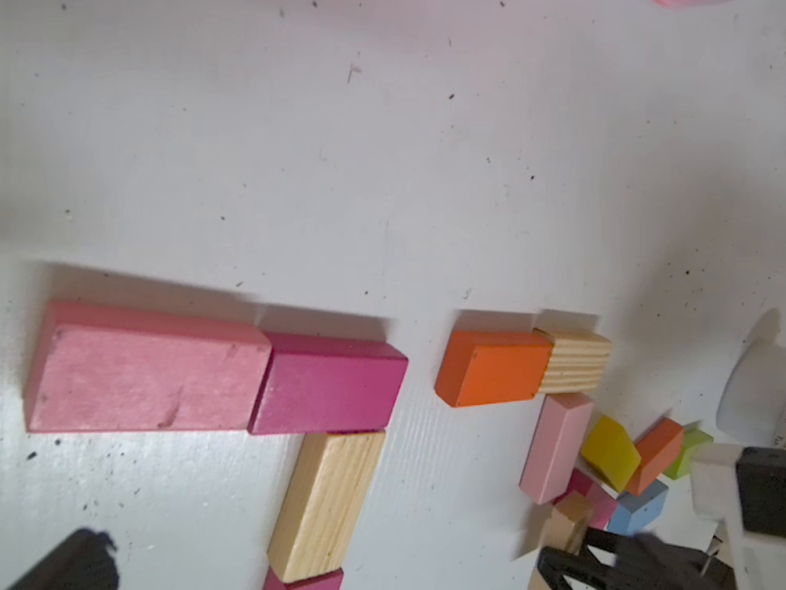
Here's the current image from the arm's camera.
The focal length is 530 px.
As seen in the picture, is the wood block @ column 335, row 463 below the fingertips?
no

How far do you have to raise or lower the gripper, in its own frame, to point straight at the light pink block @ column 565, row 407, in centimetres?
11.3 down

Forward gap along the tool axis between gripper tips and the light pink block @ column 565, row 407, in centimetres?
16.5

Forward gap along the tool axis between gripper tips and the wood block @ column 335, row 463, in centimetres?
8.2

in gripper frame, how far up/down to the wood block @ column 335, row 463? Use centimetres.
6.4 down

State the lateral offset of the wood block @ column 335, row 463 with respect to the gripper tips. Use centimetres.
1.2 to the left

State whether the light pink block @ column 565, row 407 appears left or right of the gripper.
right

